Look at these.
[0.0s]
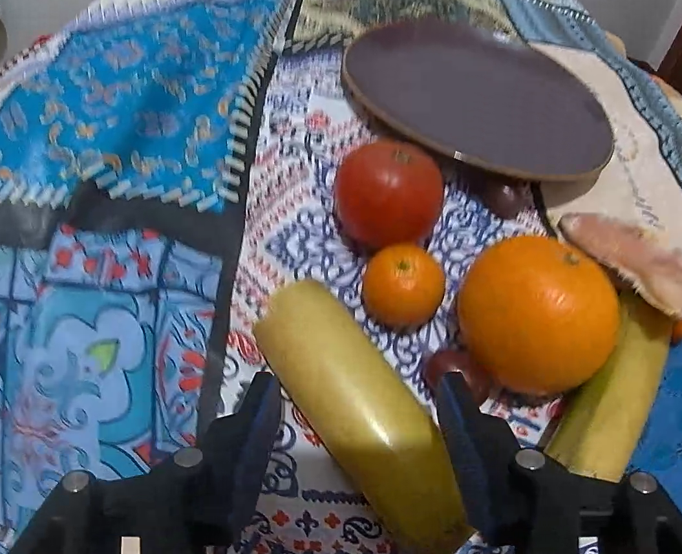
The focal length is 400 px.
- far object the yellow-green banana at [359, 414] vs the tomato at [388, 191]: The tomato.
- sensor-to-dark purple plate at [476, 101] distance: 242 millimeters.
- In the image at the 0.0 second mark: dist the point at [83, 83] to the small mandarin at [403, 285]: 249 millimeters.
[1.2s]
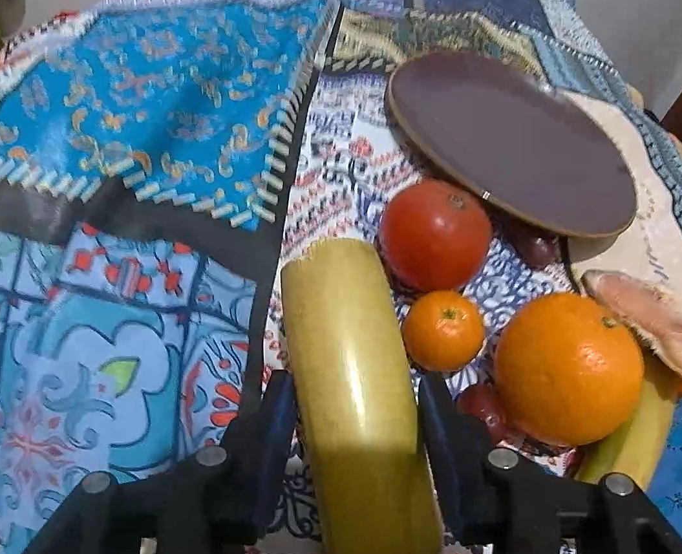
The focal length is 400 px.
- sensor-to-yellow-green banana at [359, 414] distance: 110 millimeters.
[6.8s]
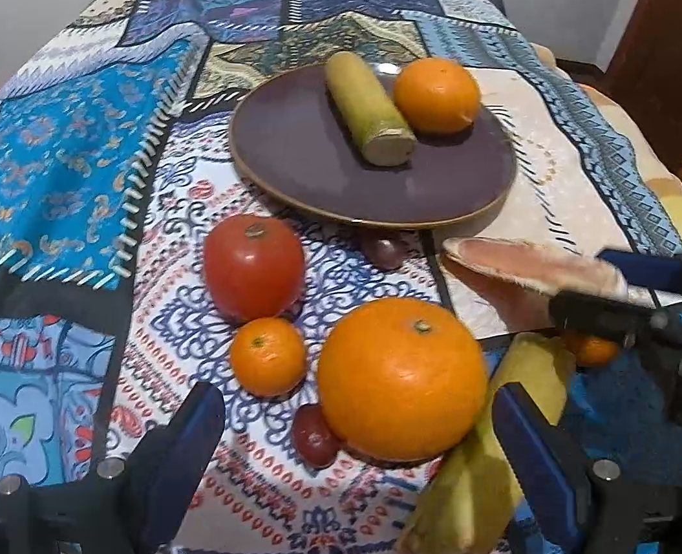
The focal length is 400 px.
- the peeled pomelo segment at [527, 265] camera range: 176 millimeters.
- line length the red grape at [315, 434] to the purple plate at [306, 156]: 169 millimeters.
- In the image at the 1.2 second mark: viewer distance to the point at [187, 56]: 224 millimeters.
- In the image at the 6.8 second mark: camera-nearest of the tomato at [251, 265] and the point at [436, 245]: The tomato at [251, 265].
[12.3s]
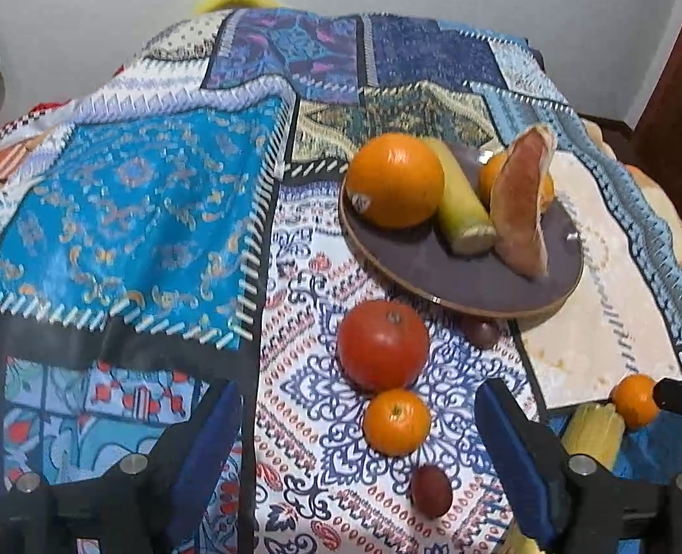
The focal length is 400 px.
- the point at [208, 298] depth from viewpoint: 243 millimeters.
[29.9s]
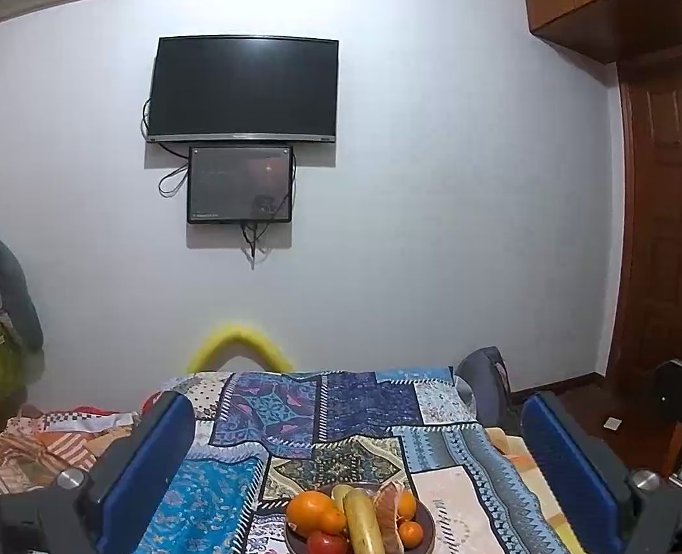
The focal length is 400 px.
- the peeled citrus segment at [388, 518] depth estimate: 409 millimeters.
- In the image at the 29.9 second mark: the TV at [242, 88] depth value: 1351 millimeters.
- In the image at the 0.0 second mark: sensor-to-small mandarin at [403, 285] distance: 152 millimeters.
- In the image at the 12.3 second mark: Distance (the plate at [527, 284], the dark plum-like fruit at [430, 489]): 163 millimeters.
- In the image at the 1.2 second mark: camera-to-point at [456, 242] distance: 155 millimeters.
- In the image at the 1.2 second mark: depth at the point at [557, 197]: 226 millimeters.
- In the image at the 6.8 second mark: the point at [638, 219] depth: 260 millimeters.
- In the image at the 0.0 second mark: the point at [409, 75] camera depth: 246 millimeters.
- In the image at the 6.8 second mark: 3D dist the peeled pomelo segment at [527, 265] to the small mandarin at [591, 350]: 55 millimeters.
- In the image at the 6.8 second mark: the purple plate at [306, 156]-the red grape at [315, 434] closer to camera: The red grape.
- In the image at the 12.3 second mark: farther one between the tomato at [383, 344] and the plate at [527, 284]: The plate.
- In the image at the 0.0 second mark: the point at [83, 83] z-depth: 207 millimeters.
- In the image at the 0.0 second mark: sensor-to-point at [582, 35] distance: 374 millimeters.
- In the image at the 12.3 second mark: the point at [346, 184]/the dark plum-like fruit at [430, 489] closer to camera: The dark plum-like fruit at [430, 489].
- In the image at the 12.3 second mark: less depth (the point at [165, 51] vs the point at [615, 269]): The point at [615, 269].
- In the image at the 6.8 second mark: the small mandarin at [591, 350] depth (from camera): 165 millimeters.
